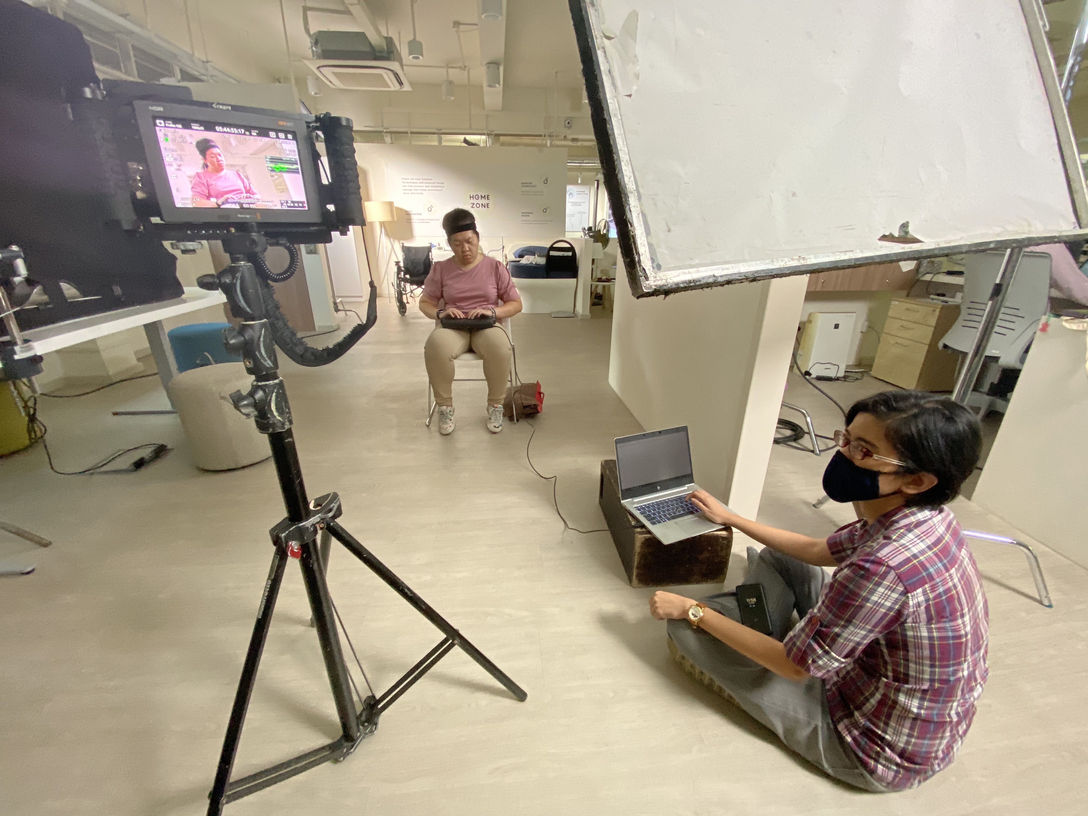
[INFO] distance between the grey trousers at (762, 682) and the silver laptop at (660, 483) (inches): 22.9
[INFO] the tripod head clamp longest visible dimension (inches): 10.9
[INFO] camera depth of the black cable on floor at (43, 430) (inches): 90.0
